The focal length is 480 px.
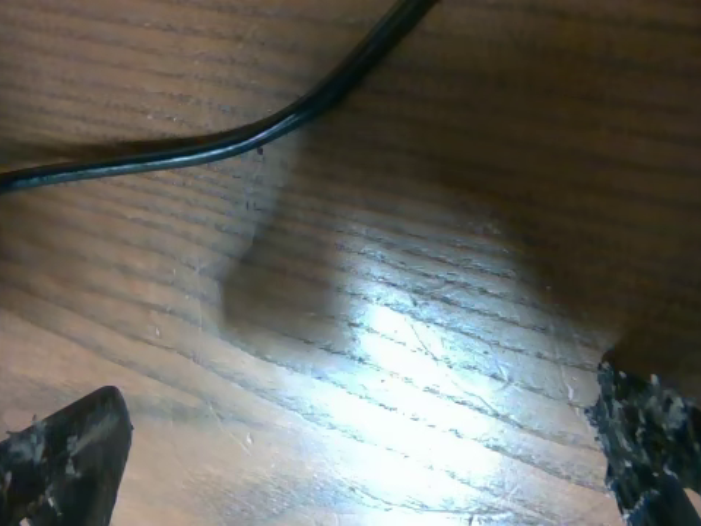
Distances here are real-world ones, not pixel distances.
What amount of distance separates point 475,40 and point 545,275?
0.045m

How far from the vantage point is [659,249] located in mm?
83

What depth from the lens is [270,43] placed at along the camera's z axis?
0.301 ft

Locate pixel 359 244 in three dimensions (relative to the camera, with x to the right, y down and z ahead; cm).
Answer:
(0.2, -0.4, 10.0)

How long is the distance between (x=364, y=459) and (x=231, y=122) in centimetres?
8.6

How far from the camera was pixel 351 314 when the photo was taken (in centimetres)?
10.6

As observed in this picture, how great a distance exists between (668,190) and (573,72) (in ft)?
0.085

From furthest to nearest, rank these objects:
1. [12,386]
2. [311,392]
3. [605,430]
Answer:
[12,386]
[311,392]
[605,430]

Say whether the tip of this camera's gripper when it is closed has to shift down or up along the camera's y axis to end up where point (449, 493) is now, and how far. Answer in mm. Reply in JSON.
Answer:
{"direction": "down", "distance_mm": 21}

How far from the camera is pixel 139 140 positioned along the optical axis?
0.354 ft

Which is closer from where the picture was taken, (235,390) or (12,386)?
(235,390)

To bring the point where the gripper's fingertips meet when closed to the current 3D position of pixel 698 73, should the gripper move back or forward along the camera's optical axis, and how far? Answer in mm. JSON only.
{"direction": "back", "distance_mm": 21}

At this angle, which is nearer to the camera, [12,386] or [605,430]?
[605,430]

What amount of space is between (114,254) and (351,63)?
0.078 metres

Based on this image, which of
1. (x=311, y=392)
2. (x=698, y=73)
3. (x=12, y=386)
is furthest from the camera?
(x=12, y=386)

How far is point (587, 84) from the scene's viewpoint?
7.8 cm

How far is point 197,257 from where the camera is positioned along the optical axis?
0.114 metres

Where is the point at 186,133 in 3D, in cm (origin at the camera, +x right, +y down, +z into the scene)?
(-3.6, -2.8, 10.4)

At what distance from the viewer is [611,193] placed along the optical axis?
0.271ft

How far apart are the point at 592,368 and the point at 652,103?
0.050 m

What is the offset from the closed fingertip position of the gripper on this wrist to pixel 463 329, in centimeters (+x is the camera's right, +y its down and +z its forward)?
(2.3, -2.1, 0.5)

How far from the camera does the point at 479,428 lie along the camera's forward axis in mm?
106

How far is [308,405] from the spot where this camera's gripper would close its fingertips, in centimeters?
2.6

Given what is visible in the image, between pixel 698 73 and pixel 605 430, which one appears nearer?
pixel 698 73

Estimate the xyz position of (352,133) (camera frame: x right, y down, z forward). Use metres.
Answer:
(0.000, -0.025, 0.093)

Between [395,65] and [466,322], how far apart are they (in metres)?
0.053

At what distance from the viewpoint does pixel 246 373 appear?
121mm
